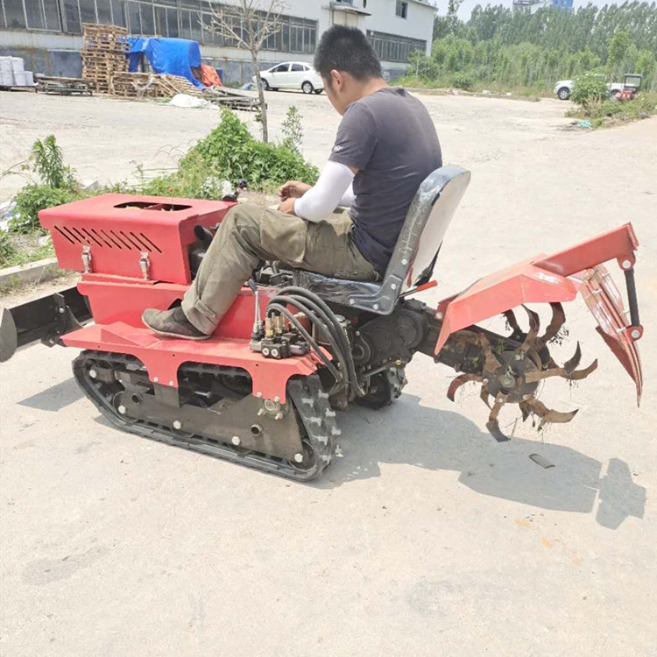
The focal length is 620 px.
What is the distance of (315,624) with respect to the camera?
7.37ft

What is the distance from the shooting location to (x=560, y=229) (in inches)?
299

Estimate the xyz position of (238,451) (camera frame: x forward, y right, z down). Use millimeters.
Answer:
(3162, -457, 627)

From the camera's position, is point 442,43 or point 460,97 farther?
point 442,43

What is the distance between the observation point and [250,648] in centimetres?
215

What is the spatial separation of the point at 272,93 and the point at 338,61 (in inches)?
1144

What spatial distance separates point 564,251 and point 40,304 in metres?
2.80

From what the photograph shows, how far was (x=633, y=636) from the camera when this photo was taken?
220 cm

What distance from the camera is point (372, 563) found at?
99.6 inches

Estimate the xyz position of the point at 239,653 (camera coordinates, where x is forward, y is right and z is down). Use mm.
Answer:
(2127, -305, 1115)

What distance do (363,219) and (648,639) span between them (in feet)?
6.47

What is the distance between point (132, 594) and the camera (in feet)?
7.72

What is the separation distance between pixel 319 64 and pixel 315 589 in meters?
2.27

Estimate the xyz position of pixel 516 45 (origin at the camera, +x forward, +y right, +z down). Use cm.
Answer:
(6159, 1864, -2802)

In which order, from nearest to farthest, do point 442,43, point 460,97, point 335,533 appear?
point 335,533 → point 460,97 → point 442,43

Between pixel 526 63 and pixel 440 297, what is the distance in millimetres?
44893

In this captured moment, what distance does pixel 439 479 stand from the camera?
3.07 m

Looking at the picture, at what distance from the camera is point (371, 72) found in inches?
111

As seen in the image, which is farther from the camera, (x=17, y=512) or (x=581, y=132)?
(x=581, y=132)

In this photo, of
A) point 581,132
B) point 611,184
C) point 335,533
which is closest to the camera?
point 335,533

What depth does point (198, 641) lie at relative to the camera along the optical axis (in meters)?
2.17

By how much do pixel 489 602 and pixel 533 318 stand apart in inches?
46.0

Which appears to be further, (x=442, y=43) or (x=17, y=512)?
(x=442, y=43)
